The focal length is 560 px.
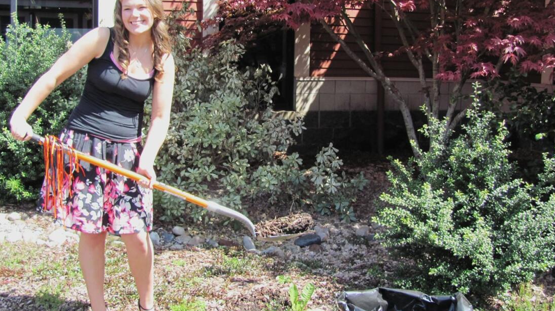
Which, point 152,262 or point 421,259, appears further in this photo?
point 421,259

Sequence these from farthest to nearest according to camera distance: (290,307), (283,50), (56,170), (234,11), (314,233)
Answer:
(283,50)
(234,11)
(314,233)
(290,307)
(56,170)

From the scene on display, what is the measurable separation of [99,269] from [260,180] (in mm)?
2350

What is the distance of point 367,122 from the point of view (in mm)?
8319

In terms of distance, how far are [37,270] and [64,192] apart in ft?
4.40

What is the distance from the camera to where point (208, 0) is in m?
6.79

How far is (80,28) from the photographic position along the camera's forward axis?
22.3ft

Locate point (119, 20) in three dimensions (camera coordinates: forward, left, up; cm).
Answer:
(259, 74, 63)

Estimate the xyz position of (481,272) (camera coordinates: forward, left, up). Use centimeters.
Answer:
(309, -112, -64)

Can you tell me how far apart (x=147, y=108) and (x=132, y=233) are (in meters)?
2.55

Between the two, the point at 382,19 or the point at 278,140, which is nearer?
the point at 278,140

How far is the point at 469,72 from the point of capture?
17.0 ft

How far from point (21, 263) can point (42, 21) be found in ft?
12.9

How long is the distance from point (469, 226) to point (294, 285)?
1102 mm

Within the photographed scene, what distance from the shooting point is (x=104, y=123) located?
261 centimetres

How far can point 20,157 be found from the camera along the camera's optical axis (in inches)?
193

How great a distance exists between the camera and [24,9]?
671 cm

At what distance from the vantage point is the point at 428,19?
7.75 meters

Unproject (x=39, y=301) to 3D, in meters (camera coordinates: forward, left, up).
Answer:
(3.18, 1.37, -0.84)

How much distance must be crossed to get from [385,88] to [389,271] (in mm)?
2734

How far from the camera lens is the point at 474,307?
324 centimetres

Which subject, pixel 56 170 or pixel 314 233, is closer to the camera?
pixel 56 170

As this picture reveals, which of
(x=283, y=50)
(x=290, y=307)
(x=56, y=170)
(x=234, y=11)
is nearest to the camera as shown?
(x=56, y=170)
